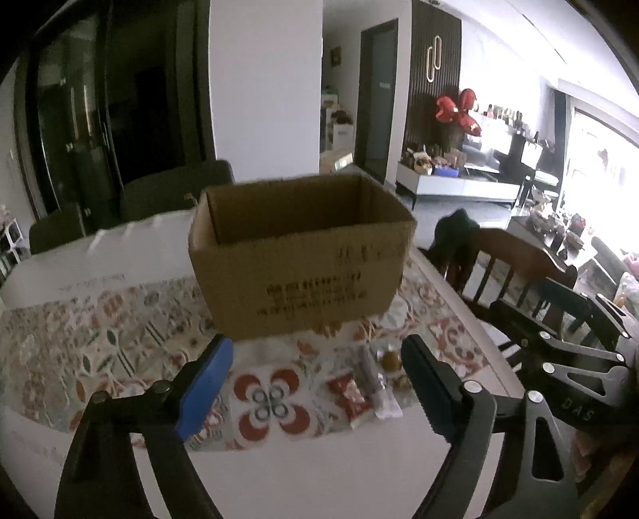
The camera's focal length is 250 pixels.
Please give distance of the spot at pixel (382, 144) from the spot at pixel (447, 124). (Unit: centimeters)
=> Around 93.0 cm
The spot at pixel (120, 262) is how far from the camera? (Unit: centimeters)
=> Around 41.9 cm
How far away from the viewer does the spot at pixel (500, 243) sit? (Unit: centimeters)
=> Around 41.8 cm
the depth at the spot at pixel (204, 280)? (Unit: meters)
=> Around 0.217 m
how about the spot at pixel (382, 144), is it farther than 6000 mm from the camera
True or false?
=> False
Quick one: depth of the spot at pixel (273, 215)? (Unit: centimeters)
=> Around 34.8 cm
